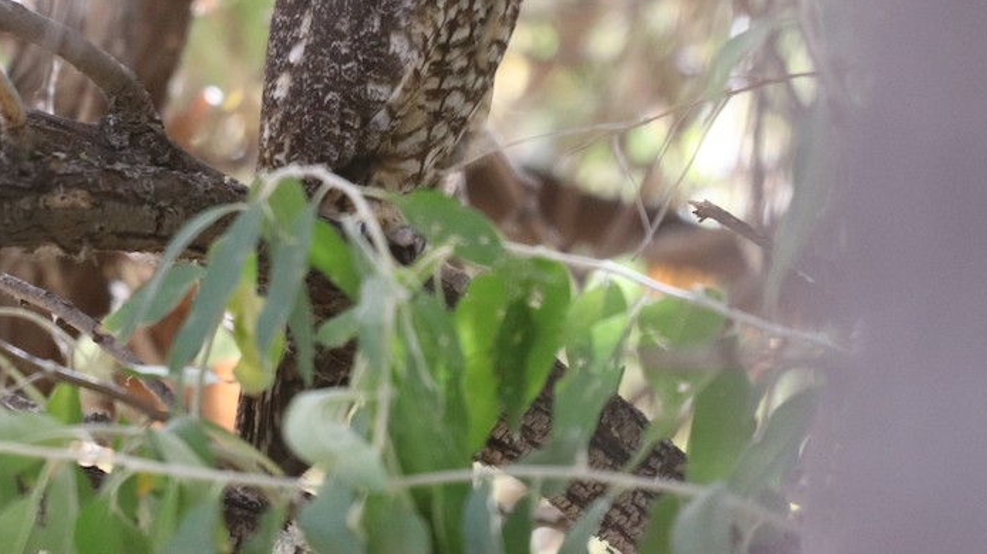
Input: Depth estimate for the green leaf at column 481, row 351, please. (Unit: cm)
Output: 94.8 centimeters from the camera.
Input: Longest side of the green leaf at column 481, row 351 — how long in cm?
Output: I'd guess 6.5 centimeters.
